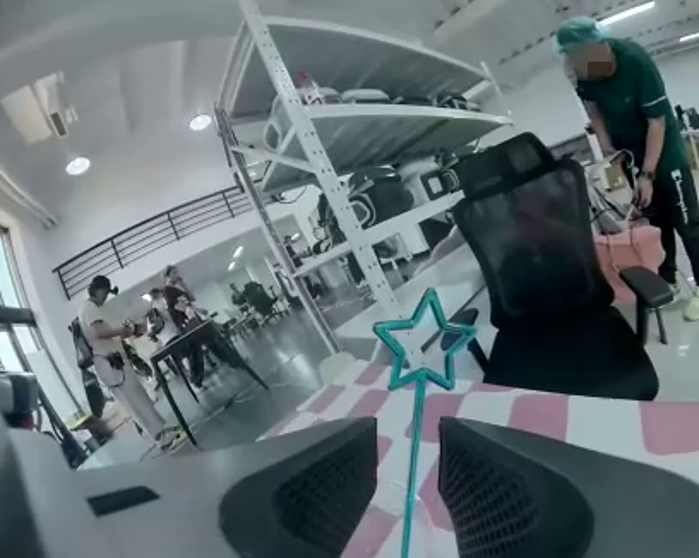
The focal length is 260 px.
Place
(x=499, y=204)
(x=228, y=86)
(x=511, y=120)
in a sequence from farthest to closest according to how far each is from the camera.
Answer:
1. (x=511, y=120)
2. (x=228, y=86)
3. (x=499, y=204)

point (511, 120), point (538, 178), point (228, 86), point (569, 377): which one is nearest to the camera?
point (569, 377)

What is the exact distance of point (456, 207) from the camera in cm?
94.3

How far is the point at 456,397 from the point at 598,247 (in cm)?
105.7

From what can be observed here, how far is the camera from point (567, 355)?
0.574 meters

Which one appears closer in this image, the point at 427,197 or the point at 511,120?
the point at 427,197

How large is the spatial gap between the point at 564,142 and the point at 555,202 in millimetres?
4775

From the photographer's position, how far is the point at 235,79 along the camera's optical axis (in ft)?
3.121

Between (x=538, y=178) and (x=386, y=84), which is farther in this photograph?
(x=386, y=84)

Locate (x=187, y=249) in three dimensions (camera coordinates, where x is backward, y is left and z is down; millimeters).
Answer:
(-5830, 3837, -716)

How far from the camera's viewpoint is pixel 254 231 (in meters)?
6.540

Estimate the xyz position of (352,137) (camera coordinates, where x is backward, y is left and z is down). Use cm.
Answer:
(-103.8, 0.6, -60.2)

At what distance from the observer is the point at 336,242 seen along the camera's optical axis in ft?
3.968

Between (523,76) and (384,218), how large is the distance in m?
5.039

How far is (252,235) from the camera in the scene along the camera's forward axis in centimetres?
651.2

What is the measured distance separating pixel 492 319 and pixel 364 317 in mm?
639

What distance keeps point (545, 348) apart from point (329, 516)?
2.877ft

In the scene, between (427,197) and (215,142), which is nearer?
(427,197)

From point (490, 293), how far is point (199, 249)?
21.591 feet

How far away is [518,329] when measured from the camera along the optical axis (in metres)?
0.829

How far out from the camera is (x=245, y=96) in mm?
1045

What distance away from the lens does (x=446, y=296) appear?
98.2 centimetres

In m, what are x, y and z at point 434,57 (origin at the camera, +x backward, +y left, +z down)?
(-1.160, -0.416, -1.277)
